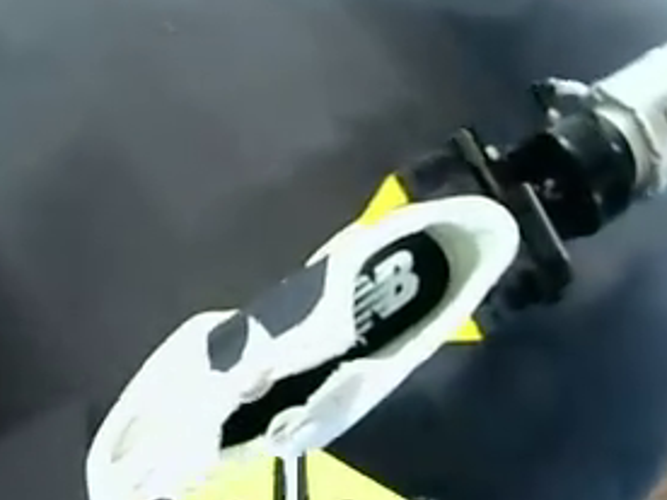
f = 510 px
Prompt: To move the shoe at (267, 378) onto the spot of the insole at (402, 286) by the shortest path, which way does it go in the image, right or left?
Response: right

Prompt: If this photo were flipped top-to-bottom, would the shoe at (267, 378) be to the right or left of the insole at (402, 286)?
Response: left

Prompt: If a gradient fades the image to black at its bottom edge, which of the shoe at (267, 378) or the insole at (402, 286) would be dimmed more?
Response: the shoe

